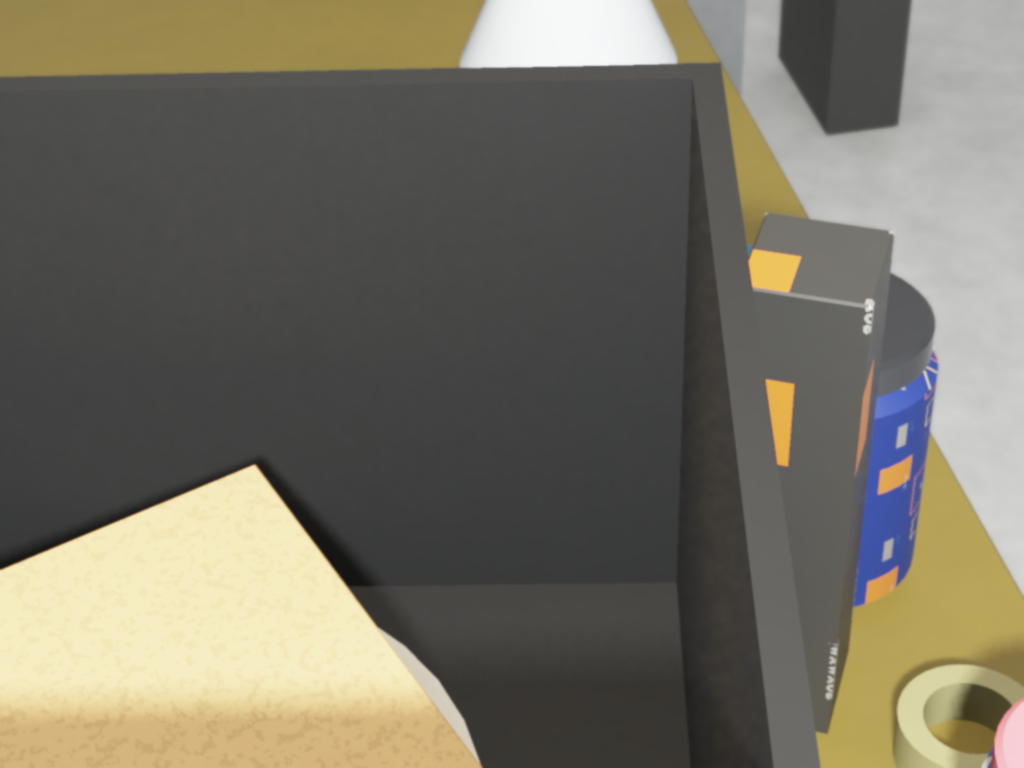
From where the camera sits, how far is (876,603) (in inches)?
29.03

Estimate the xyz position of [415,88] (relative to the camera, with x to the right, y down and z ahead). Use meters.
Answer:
(-0.030, -0.092, 0.613)

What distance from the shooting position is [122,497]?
0.721m

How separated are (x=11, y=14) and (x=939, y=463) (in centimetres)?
61.2

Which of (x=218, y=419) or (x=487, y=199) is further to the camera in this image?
(x=218, y=419)

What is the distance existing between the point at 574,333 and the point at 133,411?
15.9 centimetres

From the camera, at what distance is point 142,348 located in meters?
0.678

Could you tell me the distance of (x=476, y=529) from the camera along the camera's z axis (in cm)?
72.9

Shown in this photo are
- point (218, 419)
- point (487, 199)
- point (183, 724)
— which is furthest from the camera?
point (218, 419)

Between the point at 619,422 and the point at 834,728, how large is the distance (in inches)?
5.15

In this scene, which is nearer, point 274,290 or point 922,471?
point 274,290

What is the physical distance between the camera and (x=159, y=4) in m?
1.128

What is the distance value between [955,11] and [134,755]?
2.066 metres

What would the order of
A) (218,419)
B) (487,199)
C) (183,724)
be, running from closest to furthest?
1. (183,724)
2. (487,199)
3. (218,419)

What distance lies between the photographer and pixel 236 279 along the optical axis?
65.9 cm

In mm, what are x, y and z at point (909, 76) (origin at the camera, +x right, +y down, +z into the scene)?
(467, -362, 2319)

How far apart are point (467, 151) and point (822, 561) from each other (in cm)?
17.5

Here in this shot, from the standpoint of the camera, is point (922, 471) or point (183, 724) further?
point (922, 471)

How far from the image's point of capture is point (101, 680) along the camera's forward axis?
58.4 cm

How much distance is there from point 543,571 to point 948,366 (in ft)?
4.003

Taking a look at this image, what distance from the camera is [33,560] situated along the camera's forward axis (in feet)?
2.027

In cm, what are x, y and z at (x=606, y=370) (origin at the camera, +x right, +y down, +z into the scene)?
(3.3, -0.5, 68.2)

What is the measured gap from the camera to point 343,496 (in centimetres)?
72.0
